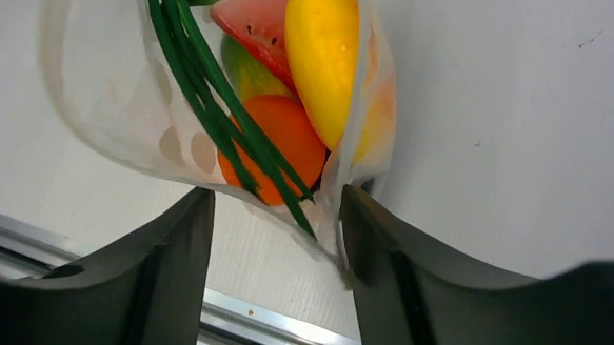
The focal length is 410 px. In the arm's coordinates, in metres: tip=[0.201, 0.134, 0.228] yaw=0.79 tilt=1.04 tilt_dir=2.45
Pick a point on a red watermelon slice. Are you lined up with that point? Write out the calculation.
Red watermelon slice: pixel (250, 17)
Where the gripper would land if it went straight down: (320, 202)
Gap right in the picture: about -0.030 m
Gap up in the picture: about 0.110 m
Picture right, in the arm's axes = (cos(yaw), sin(yaw)) = (cos(0.79), sin(0.79)) = (0.704, 0.710)
Picture up, in the arm's axes = (-sin(yaw), cos(yaw)) = (-0.710, 0.704)
Move = gap right * picture right + gap up * picture up = -0.030 * (0.704, 0.710) + 0.110 * (-0.710, 0.704) = (-0.099, 0.056) m
Goal = tip + move = (0.201, 0.134) + (-0.099, 0.056) = (0.102, 0.190) m
Length of the move = sqrt((-0.099)^2 + 0.056^2) = 0.114 m
Lined up (within 0.02 m)? 0.114 >= 0.02, so no
